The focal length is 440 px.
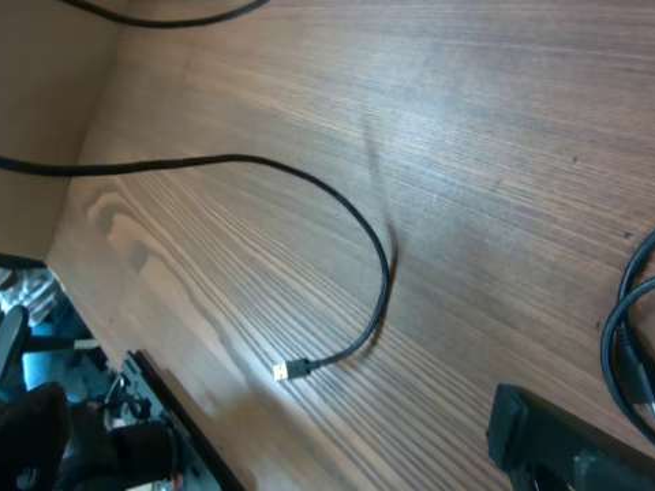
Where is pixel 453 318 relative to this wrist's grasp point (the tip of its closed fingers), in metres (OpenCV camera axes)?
(0.101, 0.019, 0.242)

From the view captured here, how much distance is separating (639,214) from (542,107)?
0.10 m

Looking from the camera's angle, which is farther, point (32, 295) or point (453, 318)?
point (32, 295)

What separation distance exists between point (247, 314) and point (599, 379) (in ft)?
1.01

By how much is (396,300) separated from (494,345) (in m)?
0.08

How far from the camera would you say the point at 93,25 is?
0.71m

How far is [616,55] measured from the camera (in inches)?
11.82

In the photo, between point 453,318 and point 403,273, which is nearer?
point 453,318

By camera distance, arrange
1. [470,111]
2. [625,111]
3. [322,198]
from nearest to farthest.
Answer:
[625,111] → [470,111] → [322,198]

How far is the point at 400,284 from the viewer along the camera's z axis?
1.200 feet

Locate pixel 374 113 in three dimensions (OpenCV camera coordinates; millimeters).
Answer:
(42, -119, 404)

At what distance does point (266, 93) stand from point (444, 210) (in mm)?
258

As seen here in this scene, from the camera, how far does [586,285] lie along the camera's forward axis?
292 mm

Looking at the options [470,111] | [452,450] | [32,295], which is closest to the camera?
[452,450]

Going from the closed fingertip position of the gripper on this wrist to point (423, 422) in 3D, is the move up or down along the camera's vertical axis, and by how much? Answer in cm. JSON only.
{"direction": "down", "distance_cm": 9.8}

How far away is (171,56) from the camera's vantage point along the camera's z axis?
2.064ft

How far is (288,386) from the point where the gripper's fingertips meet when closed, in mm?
341

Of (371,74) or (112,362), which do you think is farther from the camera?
(112,362)

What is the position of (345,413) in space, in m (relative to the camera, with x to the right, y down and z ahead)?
(0.015, 0.143, 0.379)

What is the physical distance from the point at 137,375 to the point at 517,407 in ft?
1.74

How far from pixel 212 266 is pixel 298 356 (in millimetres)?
162

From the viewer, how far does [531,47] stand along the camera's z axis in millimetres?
332

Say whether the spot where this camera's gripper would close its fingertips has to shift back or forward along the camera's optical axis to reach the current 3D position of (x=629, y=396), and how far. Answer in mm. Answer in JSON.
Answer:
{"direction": "forward", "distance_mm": 175}

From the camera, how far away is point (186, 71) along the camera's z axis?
1.970 ft

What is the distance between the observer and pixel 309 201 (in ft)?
1.43

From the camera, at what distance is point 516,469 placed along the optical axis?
0.299ft

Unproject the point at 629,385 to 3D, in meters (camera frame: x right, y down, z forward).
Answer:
(0.173, 0.080, 0.269)
